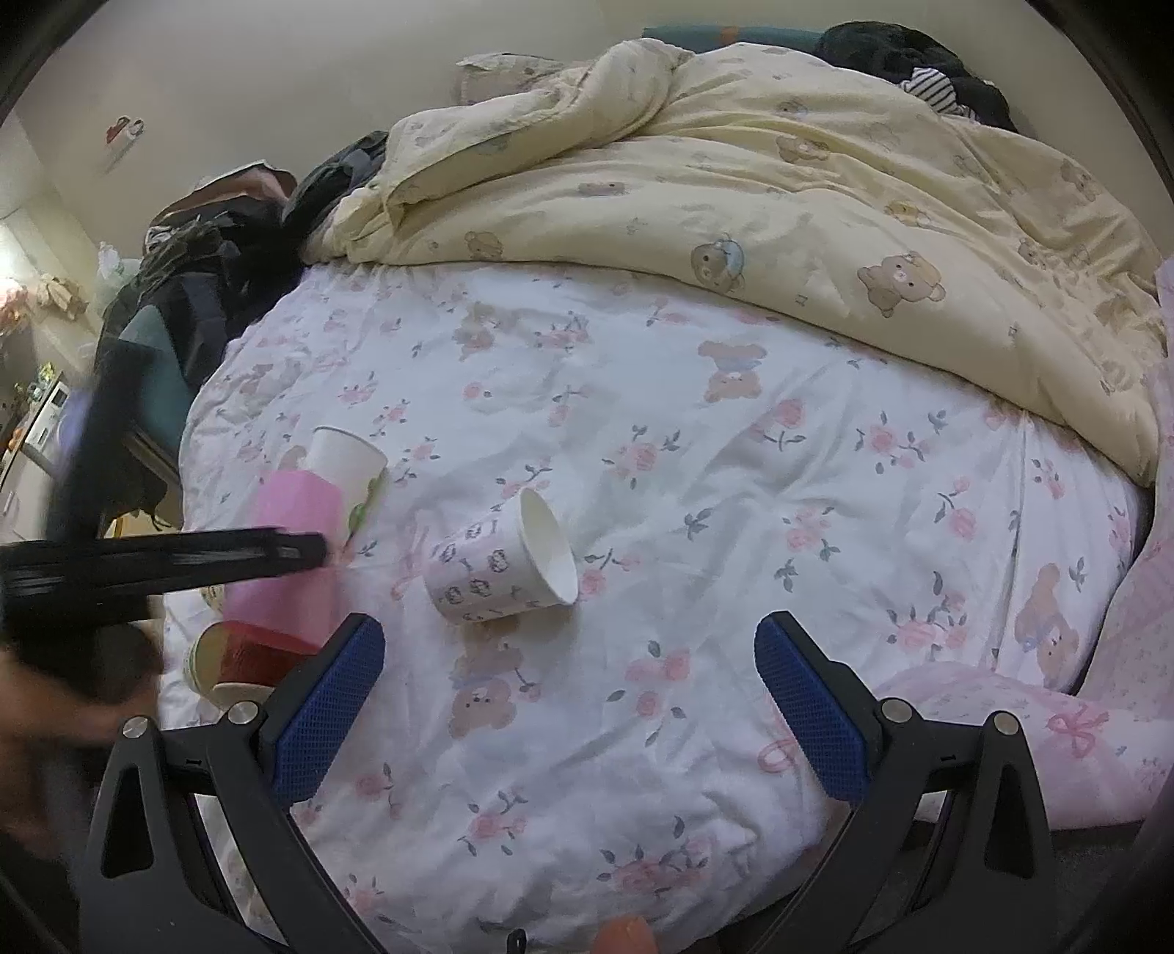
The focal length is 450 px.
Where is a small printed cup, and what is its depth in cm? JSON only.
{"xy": [511, 561], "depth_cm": 22.3}
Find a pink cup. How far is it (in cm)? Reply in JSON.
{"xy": [291, 610], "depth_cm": 20.5}
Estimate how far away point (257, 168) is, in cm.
78.8
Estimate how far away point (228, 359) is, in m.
0.579
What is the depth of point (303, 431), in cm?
43.2
